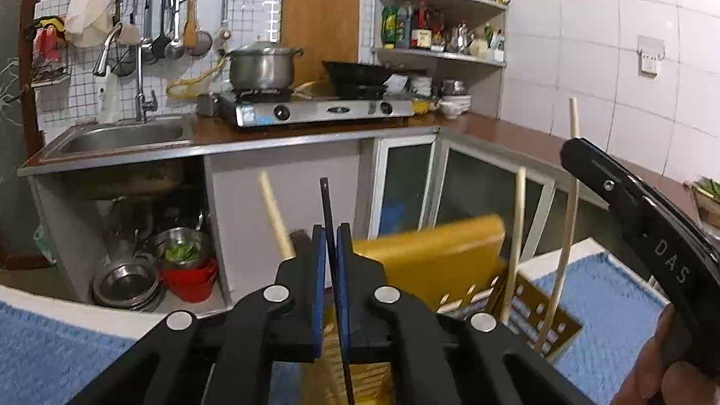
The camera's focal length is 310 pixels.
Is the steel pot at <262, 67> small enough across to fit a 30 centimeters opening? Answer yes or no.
Yes.
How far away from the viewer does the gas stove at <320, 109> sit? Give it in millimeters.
1035 millimeters.
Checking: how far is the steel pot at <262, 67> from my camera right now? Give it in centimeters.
101.7 centimeters.
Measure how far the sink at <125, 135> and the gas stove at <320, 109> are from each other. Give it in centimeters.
69.2 centimeters.
